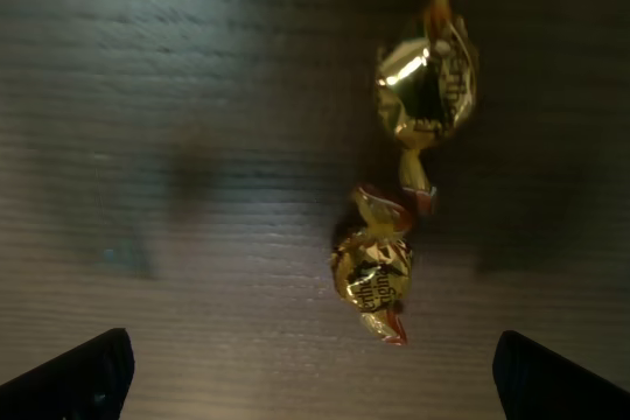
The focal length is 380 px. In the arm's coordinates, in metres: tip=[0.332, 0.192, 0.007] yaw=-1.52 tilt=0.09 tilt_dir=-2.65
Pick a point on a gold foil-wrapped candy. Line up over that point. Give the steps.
Gold foil-wrapped candy: at (371, 256)
Where the gripper would land: (316, 280)
Gap right in the picture ≈ 0.014 m
Gap up in the picture ≈ 0.017 m
Picture right, in the arm's axes = (cos(yaw), sin(yaw)) = (cos(-1.52), sin(-1.52)) = (0.051, -0.999)
Picture up, in the arm's axes = (-sin(yaw), cos(yaw)) = (0.999, 0.051)
Move = gap right × picture right + gap up × picture up = 0.014 × (0.051, -0.999) + 0.017 × (0.999, 0.051) = (0.018, -0.013) m
Goal = tip + move = (0.332, 0.192) + (0.018, -0.013) = (0.350, 0.179) m
Distance to move = √(0.018² + (-0.013)²) = 0.022 m
Lined up before moving (within 0.02 m)? 0.022 ≥ 0.02, so no
